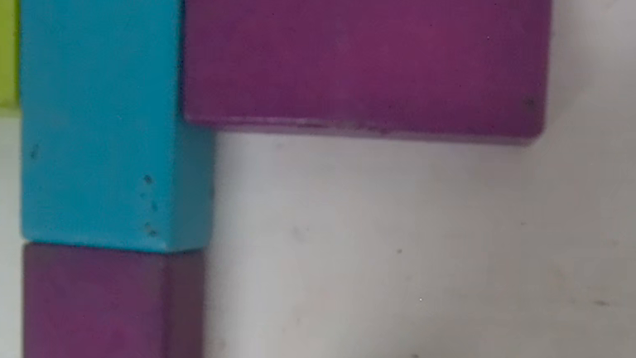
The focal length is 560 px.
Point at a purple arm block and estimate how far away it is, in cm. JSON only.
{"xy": [366, 29], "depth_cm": 8.7}
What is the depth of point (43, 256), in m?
0.10
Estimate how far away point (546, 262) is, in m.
0.10
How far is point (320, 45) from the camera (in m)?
0.09
